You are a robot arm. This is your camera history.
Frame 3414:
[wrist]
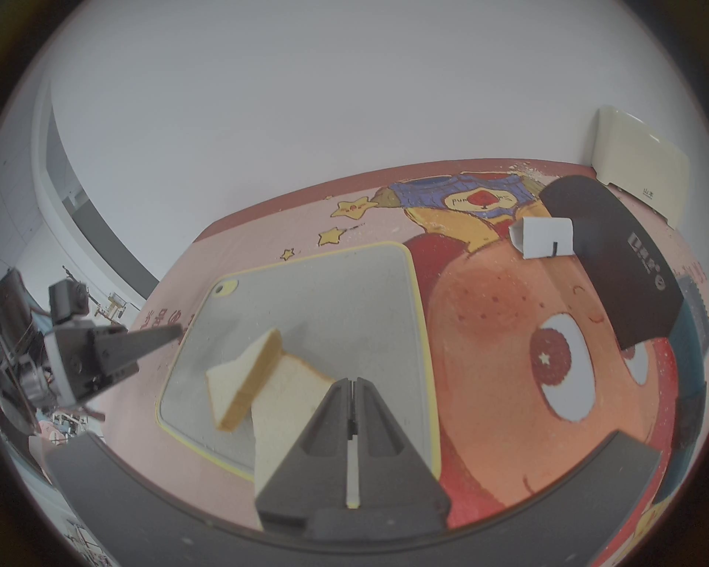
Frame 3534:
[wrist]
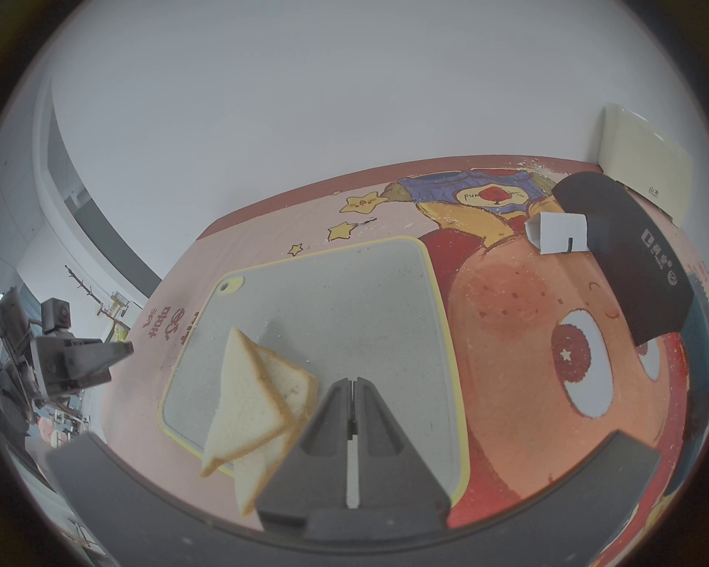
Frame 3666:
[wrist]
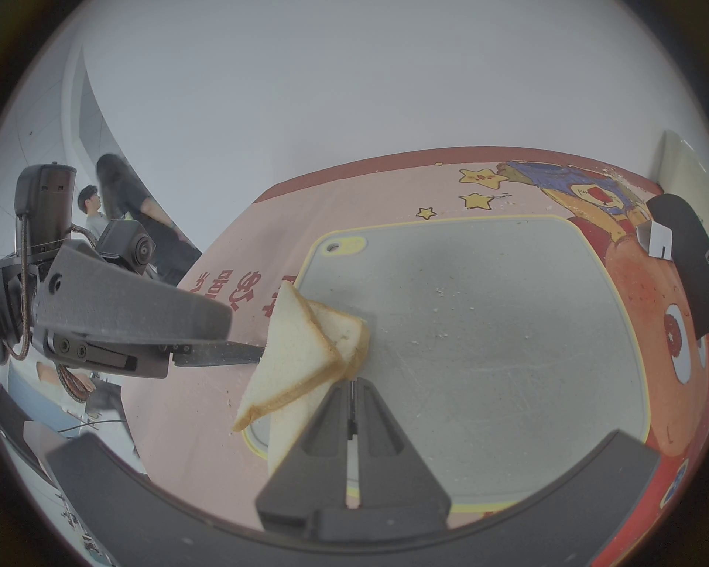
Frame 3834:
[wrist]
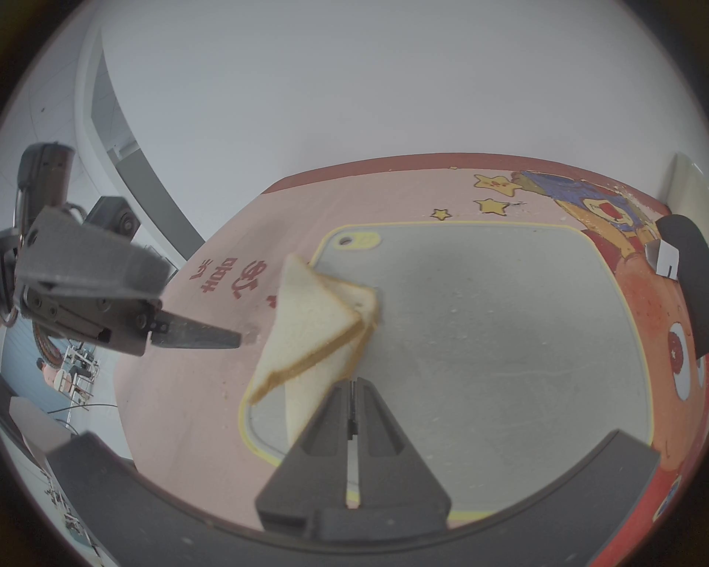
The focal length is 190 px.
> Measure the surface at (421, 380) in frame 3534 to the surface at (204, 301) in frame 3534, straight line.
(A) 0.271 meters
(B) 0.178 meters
A
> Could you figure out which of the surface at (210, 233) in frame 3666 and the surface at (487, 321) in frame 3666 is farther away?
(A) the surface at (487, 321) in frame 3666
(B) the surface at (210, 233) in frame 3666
B
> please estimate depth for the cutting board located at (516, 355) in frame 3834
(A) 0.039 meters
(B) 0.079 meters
B
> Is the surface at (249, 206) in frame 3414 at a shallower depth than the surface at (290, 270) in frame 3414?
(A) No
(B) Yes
A
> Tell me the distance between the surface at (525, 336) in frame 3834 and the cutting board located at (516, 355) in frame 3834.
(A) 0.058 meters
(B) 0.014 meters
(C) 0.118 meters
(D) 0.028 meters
B
